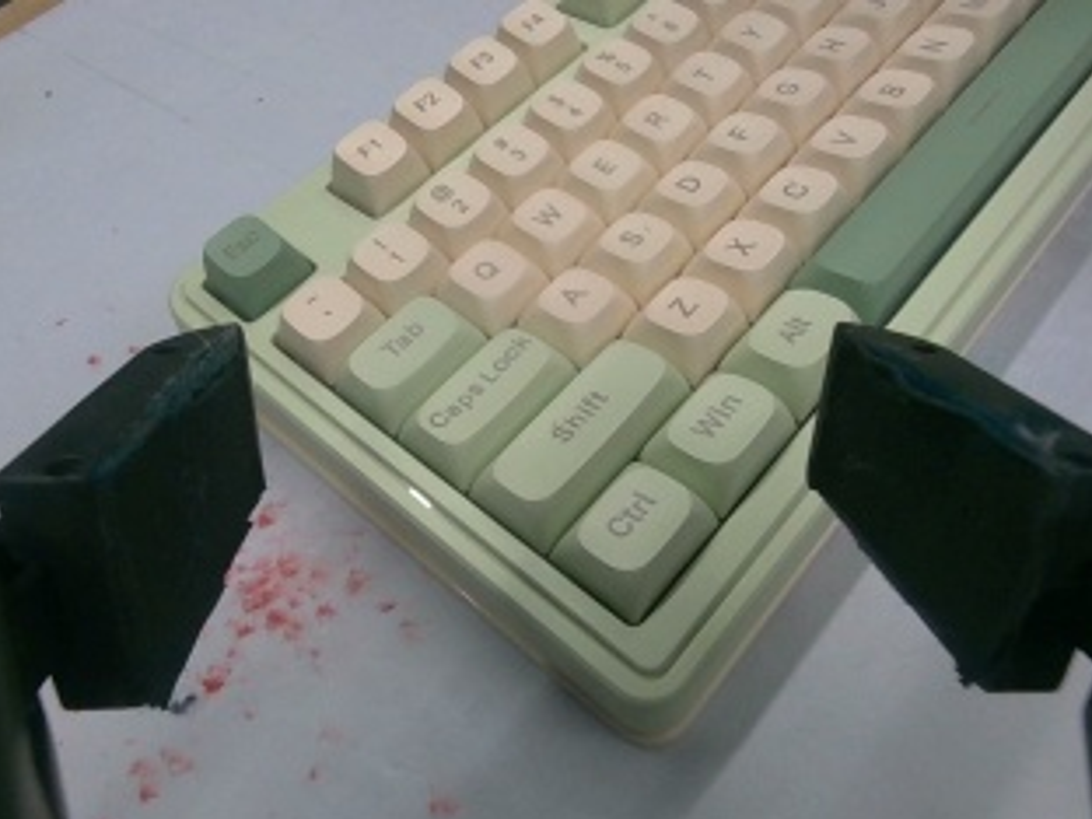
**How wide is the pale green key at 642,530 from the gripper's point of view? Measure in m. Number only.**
0.02

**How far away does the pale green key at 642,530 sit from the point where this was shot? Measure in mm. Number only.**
119

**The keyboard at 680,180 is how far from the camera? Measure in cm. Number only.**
16

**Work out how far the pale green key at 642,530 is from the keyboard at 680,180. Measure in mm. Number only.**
81

